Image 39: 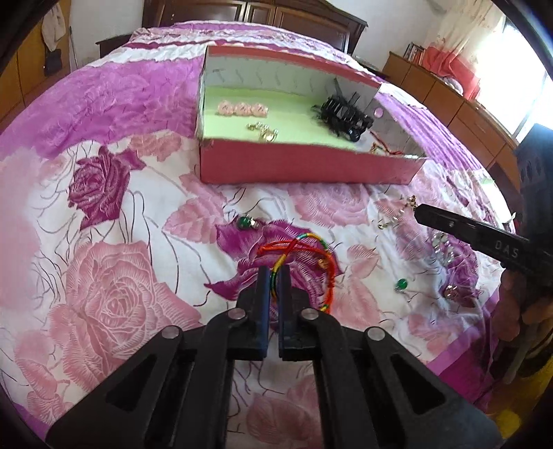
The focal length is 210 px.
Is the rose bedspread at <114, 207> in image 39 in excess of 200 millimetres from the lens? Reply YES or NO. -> NO
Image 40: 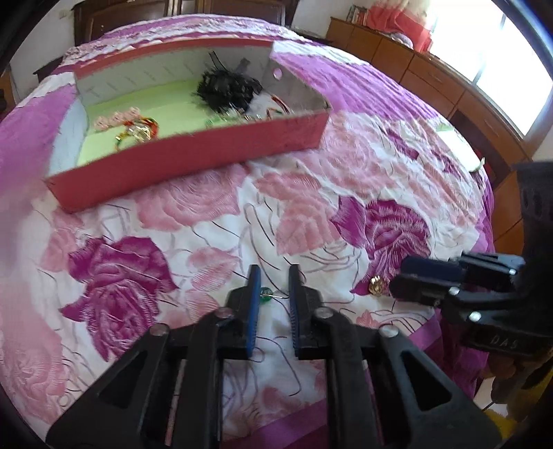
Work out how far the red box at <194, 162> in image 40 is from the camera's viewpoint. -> 160 millimetres
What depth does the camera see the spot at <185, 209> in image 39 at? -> 144 millimetres
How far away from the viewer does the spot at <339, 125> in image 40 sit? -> 264 millimetres
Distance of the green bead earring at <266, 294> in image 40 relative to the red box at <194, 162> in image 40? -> 116 millimetres
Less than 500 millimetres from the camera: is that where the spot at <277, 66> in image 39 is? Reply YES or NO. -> YES
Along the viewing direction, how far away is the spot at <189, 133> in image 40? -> 132 millimetres
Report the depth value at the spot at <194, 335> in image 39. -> 68 millimetres
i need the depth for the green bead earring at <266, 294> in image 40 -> 128 millimetres
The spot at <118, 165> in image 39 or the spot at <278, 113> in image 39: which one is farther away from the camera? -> the spot at <278, 113> in image 39
